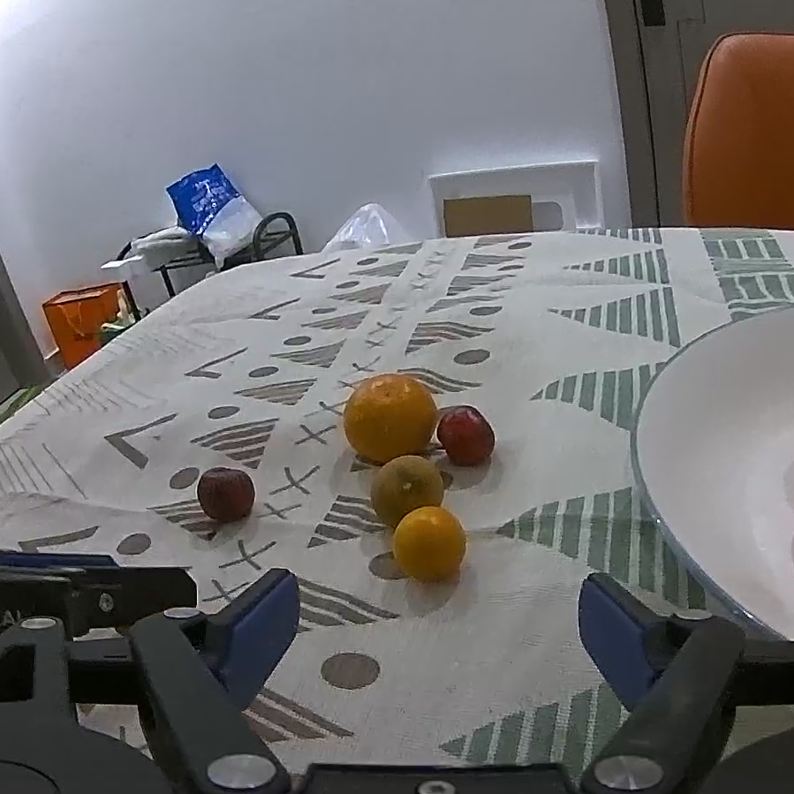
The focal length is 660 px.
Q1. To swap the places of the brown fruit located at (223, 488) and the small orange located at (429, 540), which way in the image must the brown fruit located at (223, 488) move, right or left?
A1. right

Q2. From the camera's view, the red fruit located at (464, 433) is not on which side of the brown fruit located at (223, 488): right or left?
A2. left

